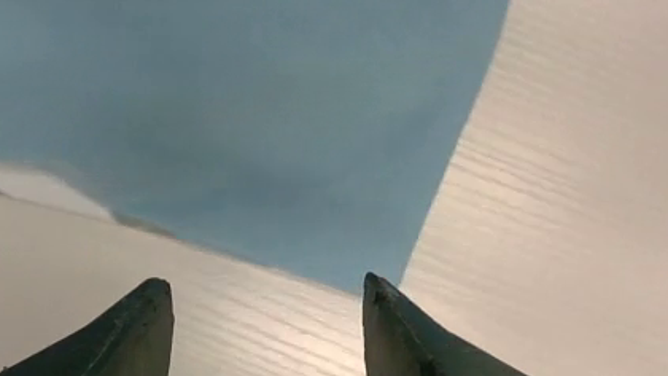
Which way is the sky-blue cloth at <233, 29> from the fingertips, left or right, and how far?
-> left 11 mm
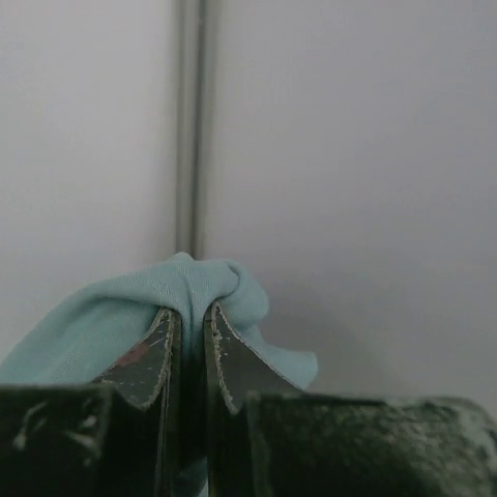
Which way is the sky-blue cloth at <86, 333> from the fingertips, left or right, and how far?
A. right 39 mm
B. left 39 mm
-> B
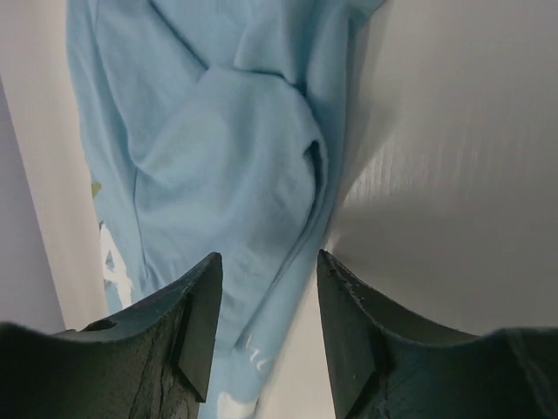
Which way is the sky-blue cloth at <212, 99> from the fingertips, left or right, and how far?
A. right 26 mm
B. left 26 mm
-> B
